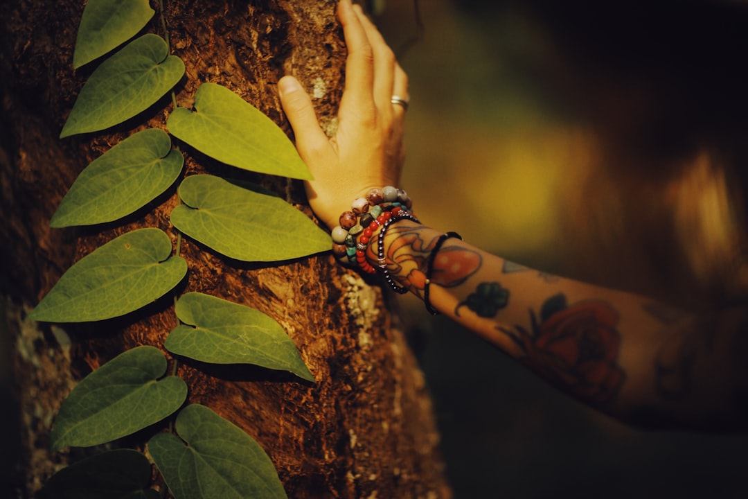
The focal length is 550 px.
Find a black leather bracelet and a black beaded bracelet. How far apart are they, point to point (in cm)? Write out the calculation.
Black leather bracelet: at (431, 269), depth ≈ 36.5 cm
Black beaded bracelet: at (381, 250), depth ≈ 38.9 cm
Offset in the image plane ≈ 3.5 cm
Depth offset = 38.9 - 36.5 = 2.4 cm
Total distance = √(offset in the image plane² + depth offset²) = √(3.5² + 2.4²) = 4.2 cm
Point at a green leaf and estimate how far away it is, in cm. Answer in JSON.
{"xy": [113, 280], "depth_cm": 37.0}
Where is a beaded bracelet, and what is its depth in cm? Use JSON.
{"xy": [366, 224], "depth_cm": 39.2}
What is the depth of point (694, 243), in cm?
57.3
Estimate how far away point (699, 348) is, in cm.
27.1
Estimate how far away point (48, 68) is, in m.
0.409
